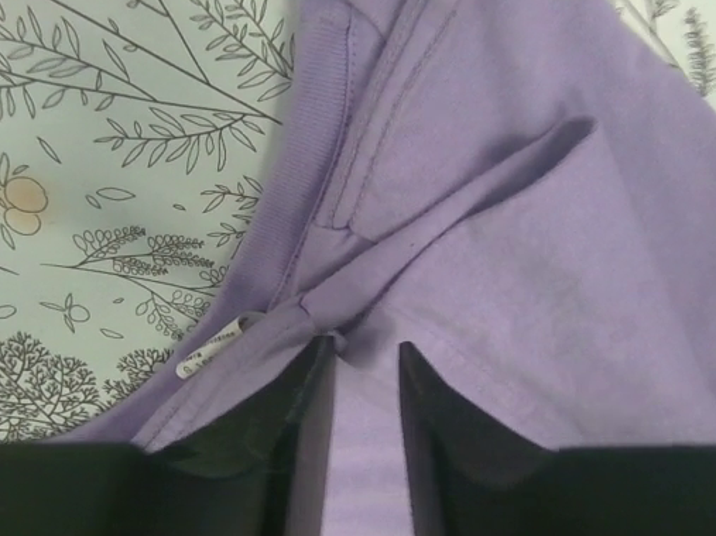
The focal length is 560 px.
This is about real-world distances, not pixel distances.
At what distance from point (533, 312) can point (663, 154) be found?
59 millimetres

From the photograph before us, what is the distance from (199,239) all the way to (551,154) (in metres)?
0.099

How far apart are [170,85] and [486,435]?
110 millimetres

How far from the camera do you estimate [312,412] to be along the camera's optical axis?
0.108 m

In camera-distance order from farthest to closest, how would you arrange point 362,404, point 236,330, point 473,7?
1. point 362,404
2. point 236,330
3. point 473,7

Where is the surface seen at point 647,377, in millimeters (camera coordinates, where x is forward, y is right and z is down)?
(179, 96, 36)

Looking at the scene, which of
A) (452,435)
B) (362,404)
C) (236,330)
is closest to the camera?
(452,435)

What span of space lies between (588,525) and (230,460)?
0.049m

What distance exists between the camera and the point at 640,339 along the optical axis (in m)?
0.174

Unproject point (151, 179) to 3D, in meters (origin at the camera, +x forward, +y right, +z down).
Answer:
(0.147, -0.054, -0.023)

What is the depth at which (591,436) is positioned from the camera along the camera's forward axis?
194mm

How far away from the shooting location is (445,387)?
0.347 ft

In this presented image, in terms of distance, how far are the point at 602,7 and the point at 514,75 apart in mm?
27

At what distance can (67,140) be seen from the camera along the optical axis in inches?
5.48

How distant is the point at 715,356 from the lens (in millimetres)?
201

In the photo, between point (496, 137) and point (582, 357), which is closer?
point (496, 137)

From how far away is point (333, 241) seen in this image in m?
0.149

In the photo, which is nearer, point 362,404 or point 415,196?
point 415,196

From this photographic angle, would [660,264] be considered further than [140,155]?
Yes

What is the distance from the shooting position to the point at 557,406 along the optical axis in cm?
18.5

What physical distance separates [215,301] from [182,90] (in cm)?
5.9

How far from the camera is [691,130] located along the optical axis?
0.158 m

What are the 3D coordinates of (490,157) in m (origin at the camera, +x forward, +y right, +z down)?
(0.149, 0.036, -0.030)
